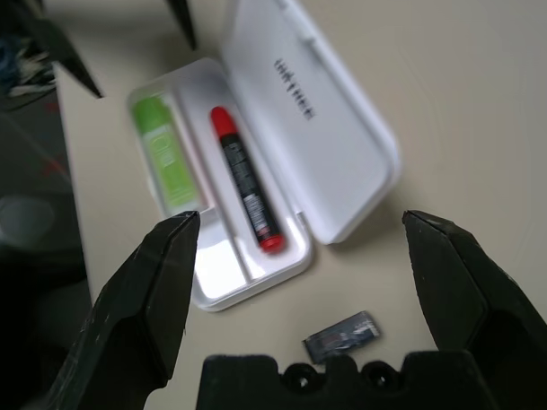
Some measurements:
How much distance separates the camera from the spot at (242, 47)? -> 26.6 cm.
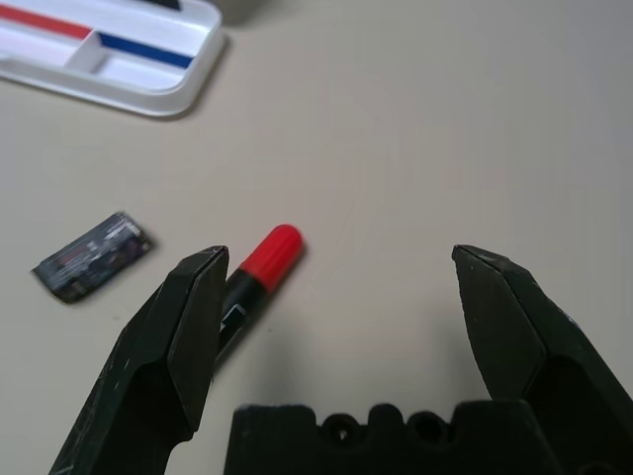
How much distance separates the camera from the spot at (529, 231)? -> 21.0 cm.
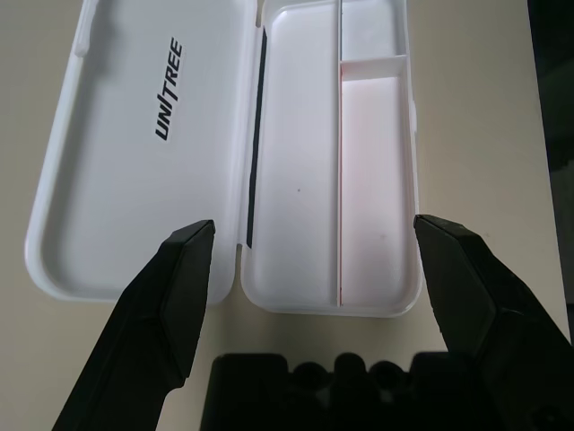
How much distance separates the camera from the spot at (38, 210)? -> 11.0 cm.
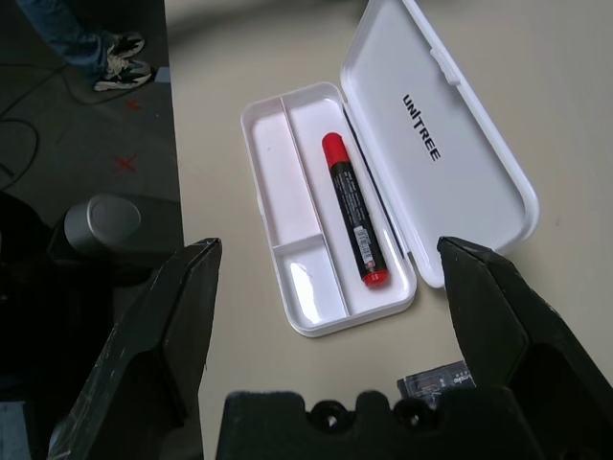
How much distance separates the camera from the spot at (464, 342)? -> 10.3 cm.
